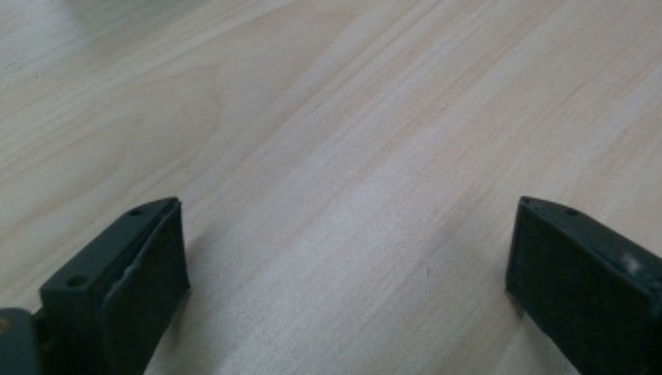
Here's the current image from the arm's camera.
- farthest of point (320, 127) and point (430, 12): point (430, 12)
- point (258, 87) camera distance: 13.4 centimeters
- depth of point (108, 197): 11.2 centimeters
